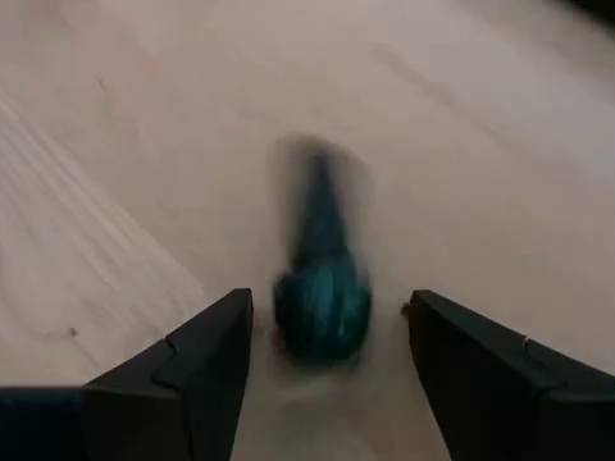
How far into the scene is the teal nail polish bottle near column 322, row 307, counting from the camera (mm)? Leave out the unit. 106
What is the depth value of the spot at column 447, row 72 (mm)? Leave out the unit. 142
Camera-to-spot at column 130, row 282 range (mm)? Leave out the unit. 114
Quick one: the spot at column 370, row 210 or the spot at column 124, row 33, which is farther out from the camera? spot at column 124, row 33
